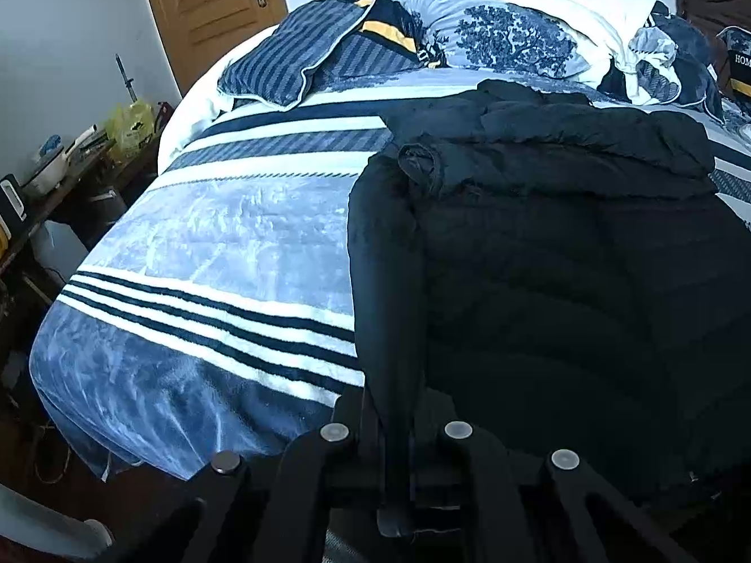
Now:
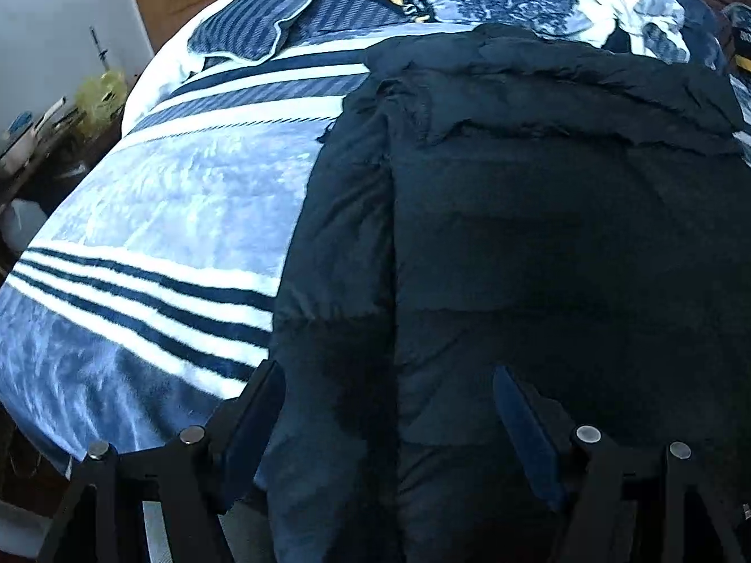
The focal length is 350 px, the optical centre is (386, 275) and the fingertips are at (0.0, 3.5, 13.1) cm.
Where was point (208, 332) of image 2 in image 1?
[276, 349]
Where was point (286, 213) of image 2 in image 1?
[331, 260]
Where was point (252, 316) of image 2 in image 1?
[311, 337]
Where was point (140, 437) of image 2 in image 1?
[225, 424]
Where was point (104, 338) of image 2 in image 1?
[182, 353]
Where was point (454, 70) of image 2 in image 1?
[459, 139]
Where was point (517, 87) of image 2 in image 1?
[509, 154]
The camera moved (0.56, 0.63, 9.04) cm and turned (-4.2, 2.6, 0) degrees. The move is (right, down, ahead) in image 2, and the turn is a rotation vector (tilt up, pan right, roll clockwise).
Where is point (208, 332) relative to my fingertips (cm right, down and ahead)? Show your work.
Same point in image 1: (276, 349)
Lens distortion: too large to triangulate
Depth by eye ≈ 20.8 cm
Right of the camera ≈ -11.8 cm
Down from the camera ≈ 3.8 cm
From the fingertips = (right, down, depth) - fingertips = (-11.8, 3.8, 20.8) - (0.0, 3.5, 13.1) = (-11.8, 0.3, 7.7) cm
If I closed now, would that point be between the fingertips? no
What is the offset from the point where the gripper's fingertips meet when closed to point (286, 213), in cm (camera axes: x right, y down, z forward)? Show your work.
Same point in image 1: (331, 260)
Lens distortion: too large to triangulate
Depth by eye ≈ 26.9 cm
Right of the camera ≈ -8.1 cm
Down from the camera ≈ -5.0 cm
From the fingertips = (right, down, depth) - fingertips = (-8.1, -5.0, 26.9) - (0.0, 3.5, 13.1) = (-8.1, -8.5, 13.8) cm
If I closed now, would that point be between the fingertips? no
